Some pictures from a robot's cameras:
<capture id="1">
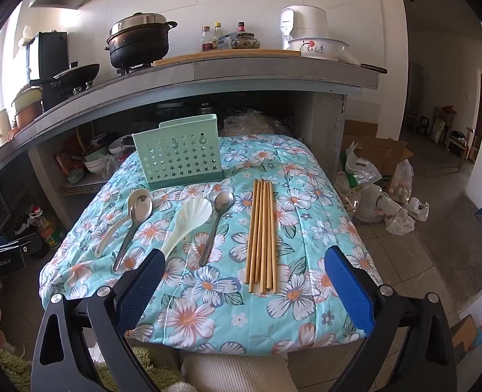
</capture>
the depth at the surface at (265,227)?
308 millimeters
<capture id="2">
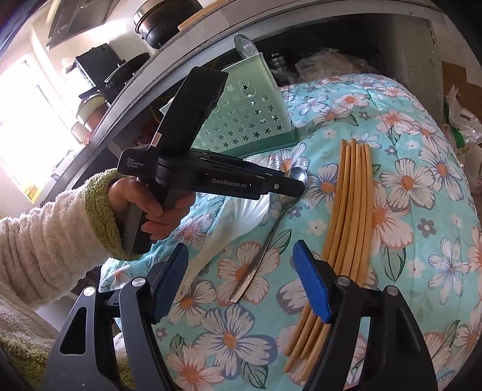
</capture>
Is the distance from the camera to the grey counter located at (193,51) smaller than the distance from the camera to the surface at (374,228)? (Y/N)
N
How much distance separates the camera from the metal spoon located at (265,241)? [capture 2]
181 millimeters
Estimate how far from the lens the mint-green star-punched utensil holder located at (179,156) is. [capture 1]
403 millimeters
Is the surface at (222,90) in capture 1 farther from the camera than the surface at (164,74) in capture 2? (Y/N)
Y
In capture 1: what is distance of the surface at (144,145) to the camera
374 millimeters
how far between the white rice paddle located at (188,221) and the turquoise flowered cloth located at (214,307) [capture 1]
175 millimeters
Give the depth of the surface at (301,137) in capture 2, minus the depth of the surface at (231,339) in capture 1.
91 millimeters
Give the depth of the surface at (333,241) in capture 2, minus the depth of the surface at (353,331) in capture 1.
-26 millimeters
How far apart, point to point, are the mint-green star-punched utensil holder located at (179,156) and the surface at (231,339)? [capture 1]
354 millimeters
